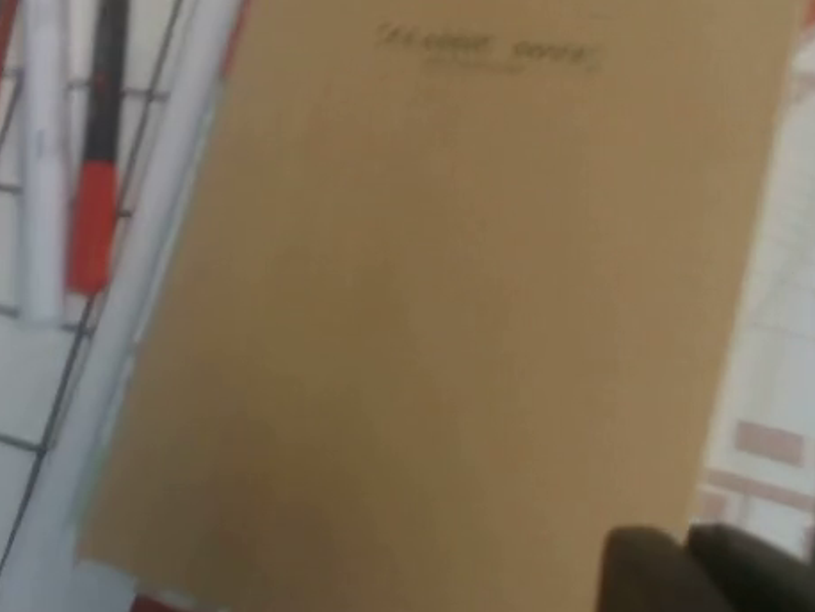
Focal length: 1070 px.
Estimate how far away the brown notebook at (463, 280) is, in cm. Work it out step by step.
Real size ≈ 14.6 cm
Edges: (195, 197), (723, 362)
Size in pixels = sqrt((723 - 195)^2 + (362 - 197)^2) = 553 px
Distance = focal length * real size / size in pixels = 1070 * 14.6 / 553 = 28.2 cm
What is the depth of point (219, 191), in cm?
30.4
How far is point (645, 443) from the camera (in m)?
0.249
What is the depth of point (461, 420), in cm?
26.4
